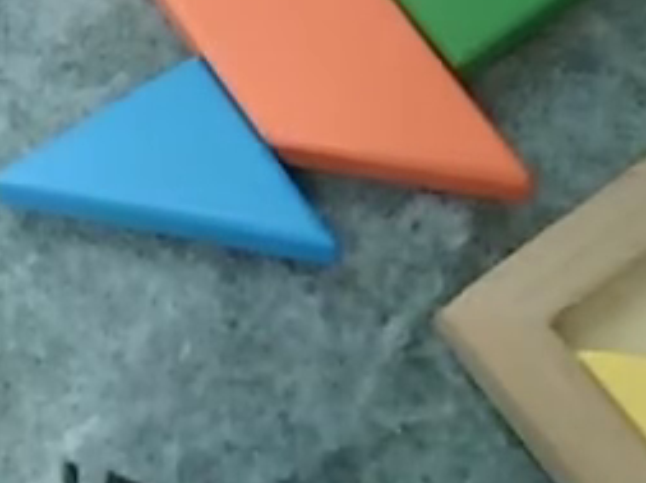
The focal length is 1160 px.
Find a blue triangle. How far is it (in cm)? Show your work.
Location: (167, 169)
Edge pixels: (161, 233), (193, 60)
Size in the image = sqrt((193 - 161)**2 + (233 - 60)**2) = 176 px
Real size ~ 2.2 cm
Distance from the camera = focal length * real size / size in the image = 1160 * 2.2 / 176 = 14.5 cm
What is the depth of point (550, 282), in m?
0.14
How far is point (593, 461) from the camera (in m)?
0.13
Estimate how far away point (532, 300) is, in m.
0.14
